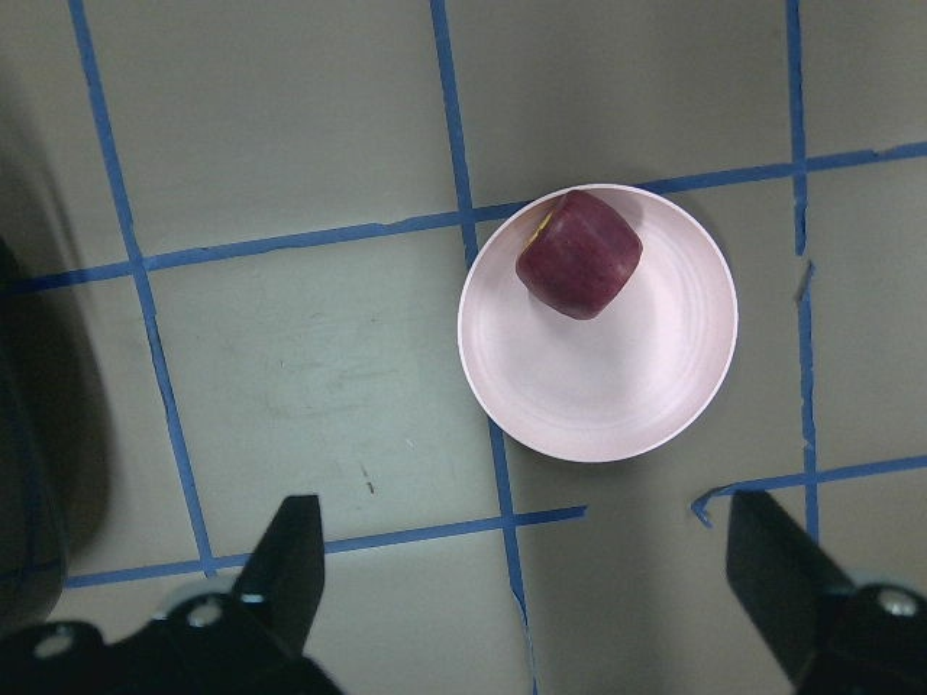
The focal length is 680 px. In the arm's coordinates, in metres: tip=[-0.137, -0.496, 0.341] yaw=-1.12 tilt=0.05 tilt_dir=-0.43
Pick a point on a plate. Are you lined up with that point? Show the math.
Plate: pixel (607, 378)
Going straight down, the gripper lands at: (484, 318)
Error right in the picture ≈ 0.089 m
Error up in the picture ≈ -0.048 m
Picture right, in the arm's axes = (cos(yaw), sin(yaw)) = (cos(-1.12), sin(-1.12)) = (0.436, -0.900)
Picture up, in the arm's axes = (-sin(yaw), cos(yaw)) = (0.900, 0.436)
Move = error right × picture right + error up × picture up = 0.089 × (0.436, -0.900) + (-0.048) × (0.900, 0.436) = (-0.004, -0.101) m
Target = tip + move = (-0.137, -0.496) + (-0.004, -0.101) = (-0.141, -0.597) m
Length of the move = √((-0.004)² + (-0.101)²) = 0.101 m
Lined up (within 0.02 m)? 0.101 ≥ 0.02, so no
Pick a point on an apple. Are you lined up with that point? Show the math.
Apple: pixel (581, 254)
Going straight down, the gripper lands at: (484, 318)
Error right in the picture ≈ 0.057 m
Error up in the picture ≈ 0.047 m
Picture right, in the arm's axes = (cos(yaw), sin(yaw)) = (cos(-1.12), sin(-1.12)) = (0.436, -0.900)
Picture up, in the arm's axes = (-sin(yaw), cos(yaw)) = (0.900, 0.436)
Move = error right × picture right + error up × picture up = 0.057 × (0.436, -0.900) + 0.047 × (0.900, 0.436) = (0.067, -0.031) m
Target = tip + move = (-0.137, -0.496) + (0.067, -0.031) = (-0.070, -0.527) m
Length of the move = √(0.067² + (-0.031)²) = 0.074 m
Lined up (within 0.02 m)? 0.074 ≥ 0.02, so no
